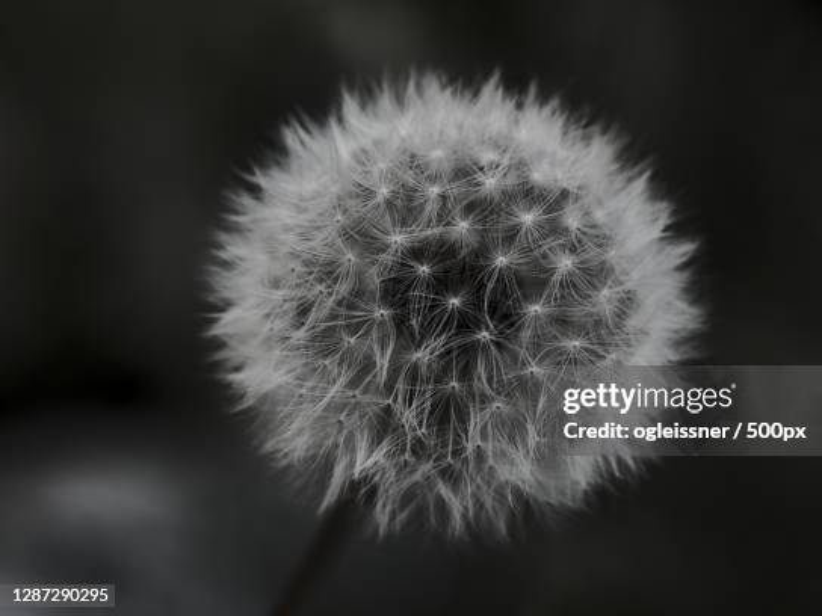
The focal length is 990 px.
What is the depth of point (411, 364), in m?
0.087
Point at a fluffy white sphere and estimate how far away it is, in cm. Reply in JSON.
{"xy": [444, 299], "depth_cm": 8.5}
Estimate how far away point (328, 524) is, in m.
0.103
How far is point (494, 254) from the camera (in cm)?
8.6
